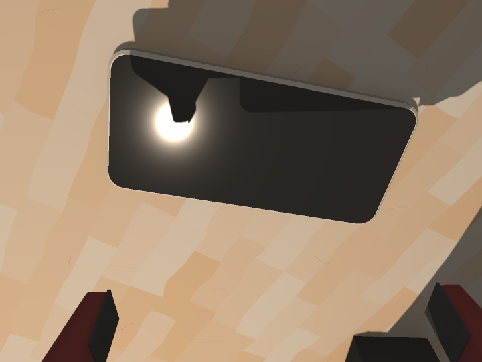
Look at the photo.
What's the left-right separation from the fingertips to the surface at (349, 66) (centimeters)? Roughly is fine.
4 right

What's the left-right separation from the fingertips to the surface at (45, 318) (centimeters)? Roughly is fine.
15 left

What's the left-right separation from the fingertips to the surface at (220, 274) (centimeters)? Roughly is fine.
2 left

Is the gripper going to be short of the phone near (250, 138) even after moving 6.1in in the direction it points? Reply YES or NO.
NO

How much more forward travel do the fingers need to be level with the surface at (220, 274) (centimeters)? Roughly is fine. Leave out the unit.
10

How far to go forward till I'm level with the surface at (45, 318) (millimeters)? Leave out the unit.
92

